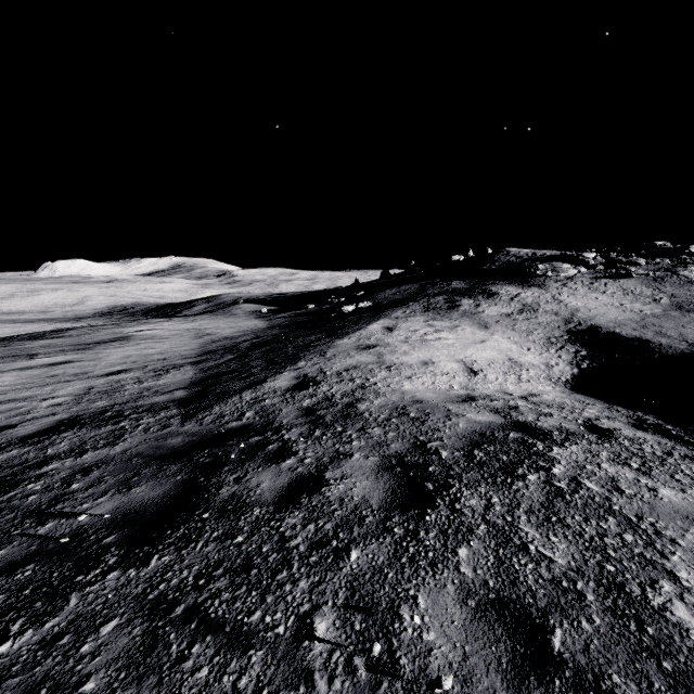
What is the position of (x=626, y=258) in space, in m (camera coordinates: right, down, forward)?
(19.30, -6.11, 23.98)

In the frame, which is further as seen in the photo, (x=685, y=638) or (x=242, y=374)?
(x=242, y=374)

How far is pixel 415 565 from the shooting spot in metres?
2.24

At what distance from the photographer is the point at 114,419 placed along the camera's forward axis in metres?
5.90

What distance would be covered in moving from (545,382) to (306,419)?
21.1 feet

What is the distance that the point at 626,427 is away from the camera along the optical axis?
16.5ft

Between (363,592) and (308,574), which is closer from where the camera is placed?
(363,592)

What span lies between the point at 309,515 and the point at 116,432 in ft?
13.1

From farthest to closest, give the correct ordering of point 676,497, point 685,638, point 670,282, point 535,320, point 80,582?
point 670,282 → point 535,320 → point 676,497 → point 80,582 → point 685,638

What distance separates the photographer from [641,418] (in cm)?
581

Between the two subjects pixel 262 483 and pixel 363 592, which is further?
pixel 262 483

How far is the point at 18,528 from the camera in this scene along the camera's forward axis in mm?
3002

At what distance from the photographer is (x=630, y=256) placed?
25.0 metres

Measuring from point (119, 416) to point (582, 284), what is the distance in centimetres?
2365

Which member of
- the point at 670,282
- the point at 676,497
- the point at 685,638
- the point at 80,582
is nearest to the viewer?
the point at 685,638

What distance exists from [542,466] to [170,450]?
4294 millimetres

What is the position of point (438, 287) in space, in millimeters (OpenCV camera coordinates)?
(6478, -4178, 24531)

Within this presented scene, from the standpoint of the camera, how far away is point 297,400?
618cm

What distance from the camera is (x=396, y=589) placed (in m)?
2.07

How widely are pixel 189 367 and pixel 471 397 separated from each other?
779cm

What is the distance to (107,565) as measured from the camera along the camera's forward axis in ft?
8.05

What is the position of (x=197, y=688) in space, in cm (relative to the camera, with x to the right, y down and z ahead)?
(-69, 158, 161)

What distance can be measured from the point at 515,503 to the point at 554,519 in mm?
292
